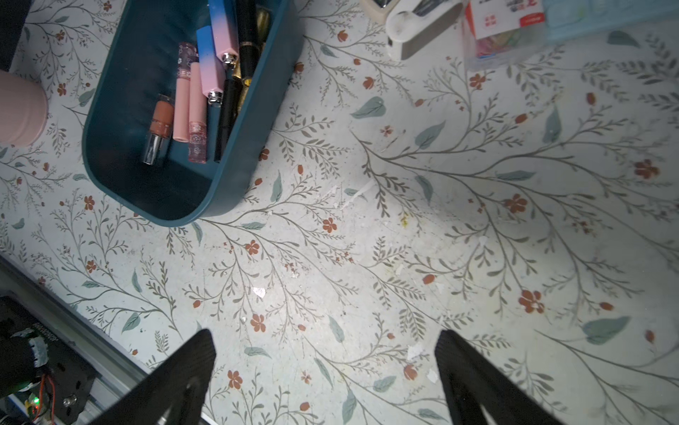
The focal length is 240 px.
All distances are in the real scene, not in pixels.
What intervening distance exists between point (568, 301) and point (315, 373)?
226 millimetres

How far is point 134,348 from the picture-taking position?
0.286 metres

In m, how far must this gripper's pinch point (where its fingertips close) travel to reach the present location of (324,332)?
0.153

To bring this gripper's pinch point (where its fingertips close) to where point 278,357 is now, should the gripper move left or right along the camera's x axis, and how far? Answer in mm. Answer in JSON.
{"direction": "left", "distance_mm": 53}

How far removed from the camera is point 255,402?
0.813 ft

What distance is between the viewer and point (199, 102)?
257 mm

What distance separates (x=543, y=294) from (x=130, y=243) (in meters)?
0.435

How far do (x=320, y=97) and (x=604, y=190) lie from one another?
25.4 centimetres

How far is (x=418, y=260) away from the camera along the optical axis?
218 mm

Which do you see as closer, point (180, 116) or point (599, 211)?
point (599, 211)

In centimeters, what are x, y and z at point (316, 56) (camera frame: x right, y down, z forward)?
(-1.3, -14.9, 25.2)

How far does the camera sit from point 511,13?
187 millimetres

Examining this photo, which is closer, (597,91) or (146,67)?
(597,91)

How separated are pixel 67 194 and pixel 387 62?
0.440 metres

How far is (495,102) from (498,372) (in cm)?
21.6

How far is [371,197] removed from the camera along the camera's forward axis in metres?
0.231

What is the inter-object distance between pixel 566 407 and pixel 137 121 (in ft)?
1.521

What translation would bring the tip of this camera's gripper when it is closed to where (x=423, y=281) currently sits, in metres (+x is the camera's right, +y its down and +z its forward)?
(0.085, 0.012, 0.121)

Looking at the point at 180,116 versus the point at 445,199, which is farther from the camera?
the point at 180,116

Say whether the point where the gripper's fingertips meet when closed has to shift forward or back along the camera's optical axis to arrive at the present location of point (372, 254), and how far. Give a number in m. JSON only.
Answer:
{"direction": "forward", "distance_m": 0.133}

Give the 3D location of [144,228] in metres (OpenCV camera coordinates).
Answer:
(-0.226, 0.024, 0.292)

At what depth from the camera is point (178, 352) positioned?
0.262 ft

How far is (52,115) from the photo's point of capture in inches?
13.34

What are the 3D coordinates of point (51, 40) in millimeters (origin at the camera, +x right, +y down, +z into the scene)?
(-408, -229, 349)

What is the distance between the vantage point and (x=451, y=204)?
21.5cm
